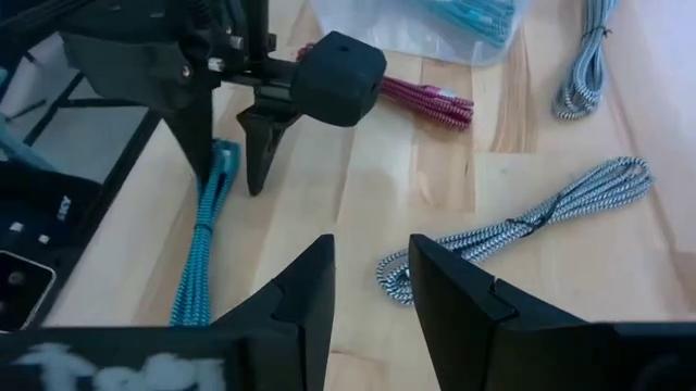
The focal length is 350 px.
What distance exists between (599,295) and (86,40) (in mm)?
279

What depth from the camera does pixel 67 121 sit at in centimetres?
35.2

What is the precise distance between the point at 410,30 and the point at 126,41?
246mm

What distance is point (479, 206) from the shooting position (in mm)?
222

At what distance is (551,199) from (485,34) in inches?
5.88

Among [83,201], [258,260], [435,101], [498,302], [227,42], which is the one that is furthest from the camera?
[83,201]

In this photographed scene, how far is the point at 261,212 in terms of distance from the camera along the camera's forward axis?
9.84 inches

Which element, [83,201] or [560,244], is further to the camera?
[83,201]

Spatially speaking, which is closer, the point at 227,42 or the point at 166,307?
the point at 227,42

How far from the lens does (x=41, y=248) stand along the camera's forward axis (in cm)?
23.6

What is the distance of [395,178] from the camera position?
245 mm

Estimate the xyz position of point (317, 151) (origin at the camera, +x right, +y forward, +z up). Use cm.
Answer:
(-2.2, 27.0, 3.2)

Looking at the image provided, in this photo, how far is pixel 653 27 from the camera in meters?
0.276

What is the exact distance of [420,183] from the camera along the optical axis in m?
0.239

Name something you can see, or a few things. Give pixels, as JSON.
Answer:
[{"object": "red cable", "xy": [424, 100]}, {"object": "grey-white cable", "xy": [522, 230]}]

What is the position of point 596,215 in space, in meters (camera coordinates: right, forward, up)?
(0.147, 0.206, -0.013)

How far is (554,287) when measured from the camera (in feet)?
0.621

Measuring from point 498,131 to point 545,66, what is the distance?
78 mm
